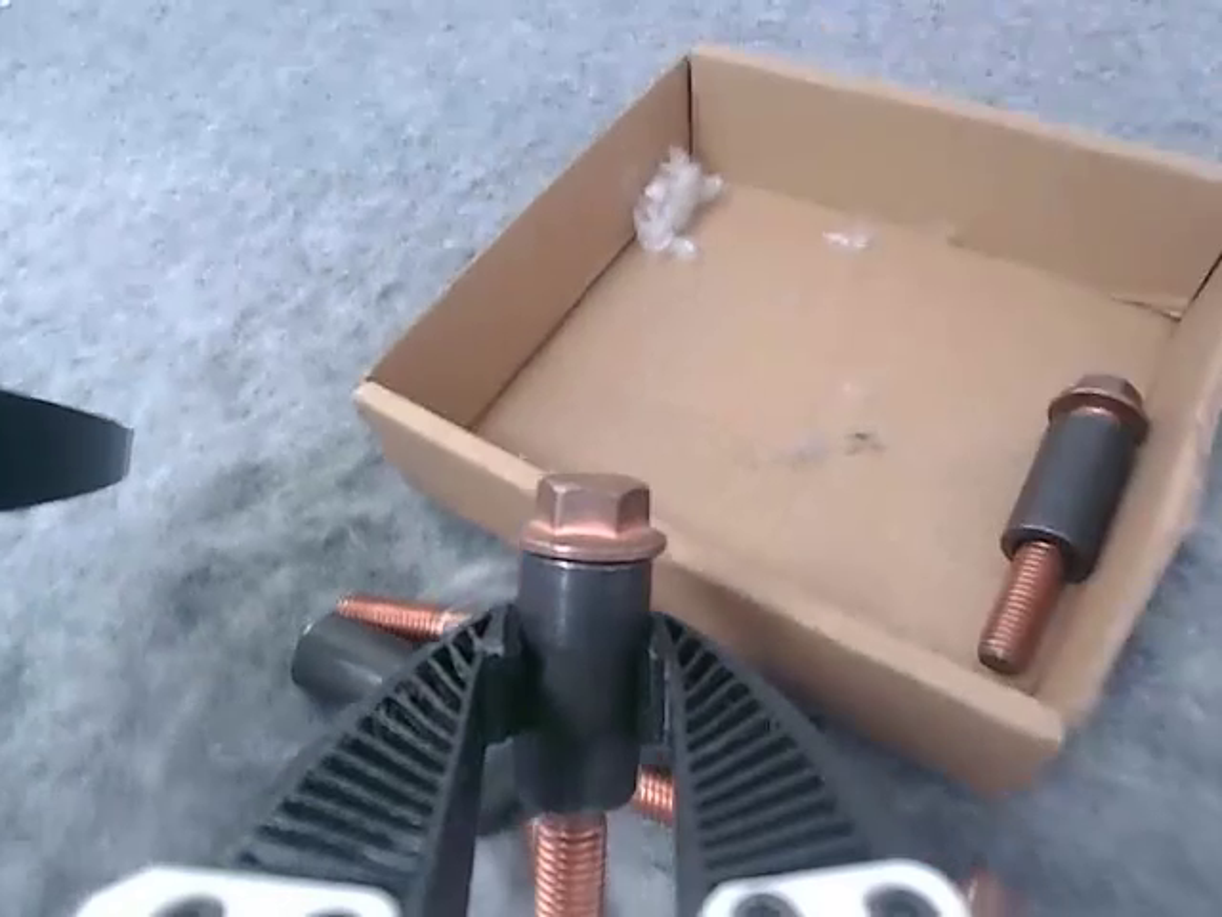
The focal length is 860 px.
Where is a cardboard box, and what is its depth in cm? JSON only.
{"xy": [802, 652], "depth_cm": 15.5}
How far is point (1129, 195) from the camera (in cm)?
21.6
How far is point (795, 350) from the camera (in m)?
0.237
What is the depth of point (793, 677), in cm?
16.7
